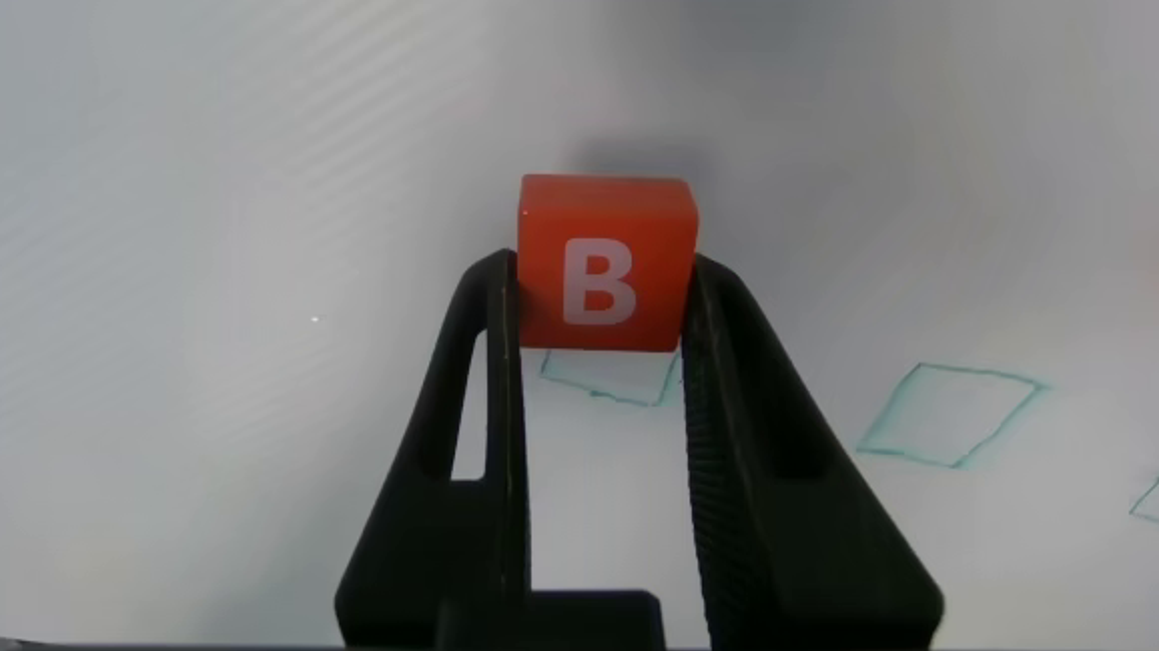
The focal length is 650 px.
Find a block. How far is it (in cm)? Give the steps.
Pixel: (606, 225)
Endpoints: (518, 260), (691, 266)
Apparent span = sqrt((691 - 518)^2 + (266 - 260)^2) = 173 px
True span: about 3.1 cm
Distance from the camera = focal length * true span / apparent span = 650 * 3.1 / 173 = 11.6 cm
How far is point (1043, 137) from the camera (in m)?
0.16
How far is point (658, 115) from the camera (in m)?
0.15
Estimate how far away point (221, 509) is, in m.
0.24
